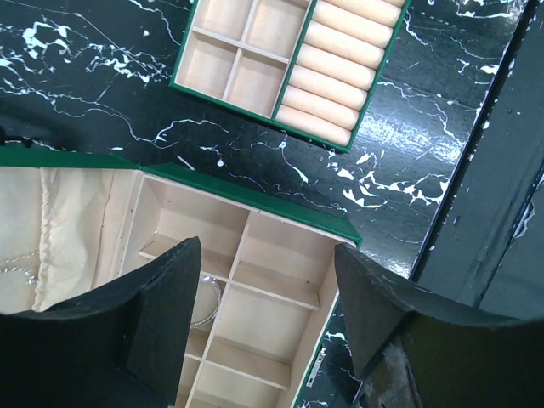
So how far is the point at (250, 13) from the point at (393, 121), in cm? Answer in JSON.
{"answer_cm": 14.6}
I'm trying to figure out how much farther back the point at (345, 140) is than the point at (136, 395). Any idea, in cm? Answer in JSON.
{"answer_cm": 18.6}
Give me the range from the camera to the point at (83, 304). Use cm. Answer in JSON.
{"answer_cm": 7.4}
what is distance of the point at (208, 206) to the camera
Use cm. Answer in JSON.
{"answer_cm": 29.8}
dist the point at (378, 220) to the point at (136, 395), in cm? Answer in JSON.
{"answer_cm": 25.4}
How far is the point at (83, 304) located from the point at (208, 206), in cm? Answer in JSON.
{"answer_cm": 22.5}
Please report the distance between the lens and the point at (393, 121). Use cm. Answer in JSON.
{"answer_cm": 28.1}
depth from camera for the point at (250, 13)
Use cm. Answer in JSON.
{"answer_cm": 25.6}
